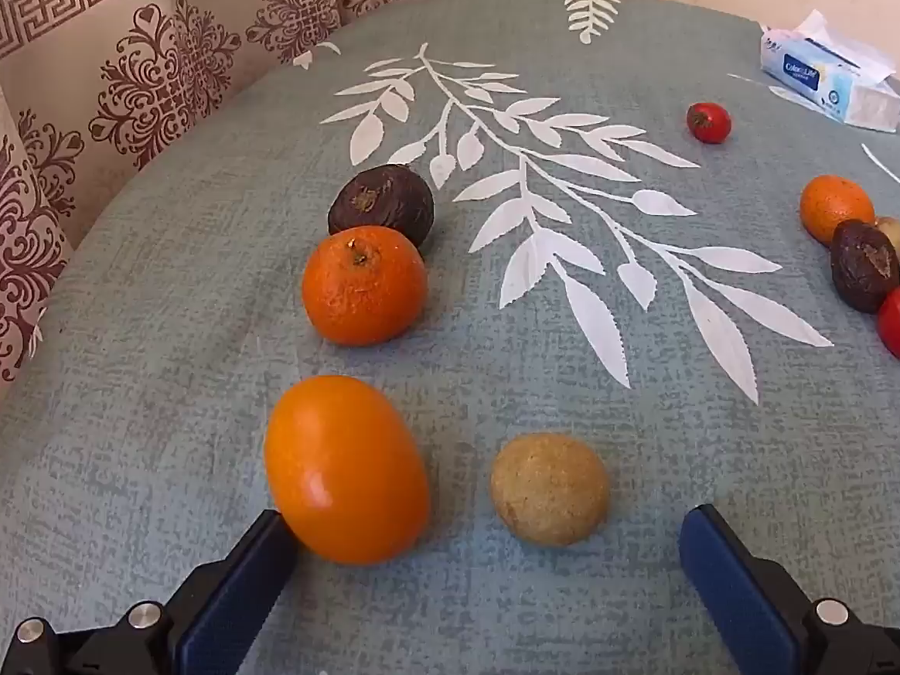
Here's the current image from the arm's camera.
Prompt: Counting objects from the left edge of the photo, would the small greenish-brown fruit seen at 549,483 be counted before the dark brown fruit seen at 394,197?
Response: no

Prompt: To separate the orange seen at 346,476 from the small greenish-brown fruit seen at 549,483 by inserting the gripper between them, on which side of the orange seen at 346,476 does it enter in the image, left or right?
Response: right

Prompt: If you read the image row by row starting at the top edge, which of the dark brown fruit seen at 394,197 or the orange seen at 346,476 comes up first?
Response: the dark brown fruit

